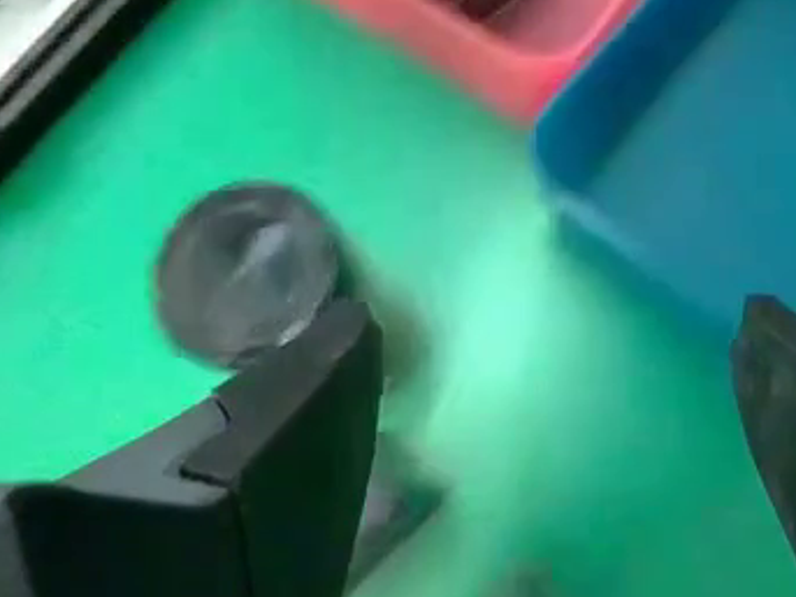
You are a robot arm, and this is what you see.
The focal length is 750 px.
With the camera turning leftward, would whatever is at the centre of the current view leave the shot later or earlier than the silvery lid? earlier
In an upside-down mirrored copy of this picture, flipped only top to bottom, which half holds the silvery lid: right or left? left
